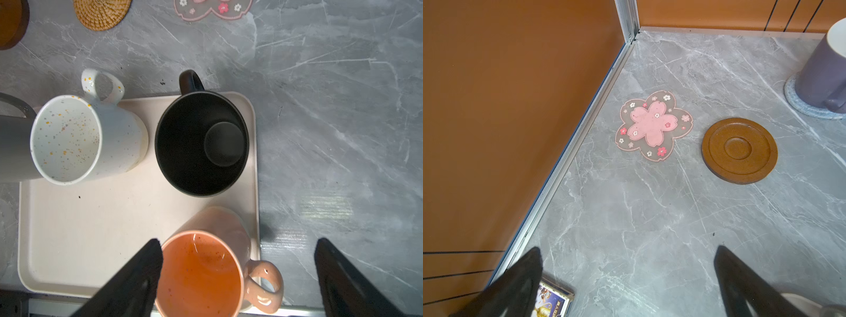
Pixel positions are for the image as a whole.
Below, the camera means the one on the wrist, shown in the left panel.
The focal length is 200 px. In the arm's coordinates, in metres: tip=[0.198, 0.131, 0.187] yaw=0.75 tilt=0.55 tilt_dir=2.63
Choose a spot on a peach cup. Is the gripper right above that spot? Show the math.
Peach cup: at (200, 273)
Going straight down, the gripper lands at: (259, 182)
Gap right in the image ≈ -0.072 m
Gap up in the image ≈ -0.101 m
Image right, in the arm's axes = (cos(yaw), sin(yaw)) = (cos(0.75), sin(0.75)) = (0.732, 0.682)
Image up, in the arm's axes = (-sin(yaw), cos(yaw)) = (-0.682, 0.732)
Move = gap right × image right + gap up × image up = -0.072 × (0.732, 0.682) + (-0.101) × (-0.682, 0.732) = (0.016, -0.123) m
New position = tip + move = (0.198, 0.131) + (0.016, -0.123) = (0.214, 0.008) m
Distance to move = √(0.016² + (-0.123)²) = 0.124 m
Lined up (within 0.02 m)? 0.124 ≥ 0.02, so no
